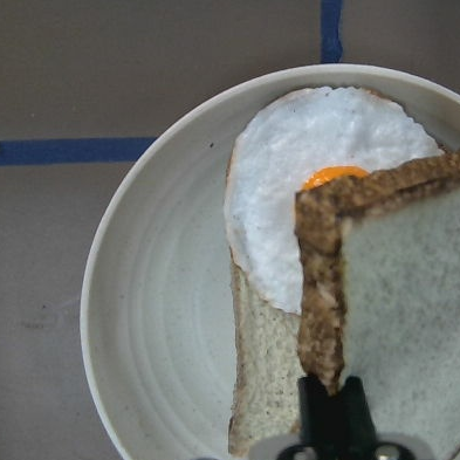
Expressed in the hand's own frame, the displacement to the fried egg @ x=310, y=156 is 0.004 meters left, 0.077 meters up and 0.051 meters forward.
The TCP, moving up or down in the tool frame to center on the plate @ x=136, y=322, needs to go 0.010 meters up.
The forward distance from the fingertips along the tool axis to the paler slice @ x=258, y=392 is 0.059 meters.
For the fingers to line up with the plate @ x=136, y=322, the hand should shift 0.074 meters left.
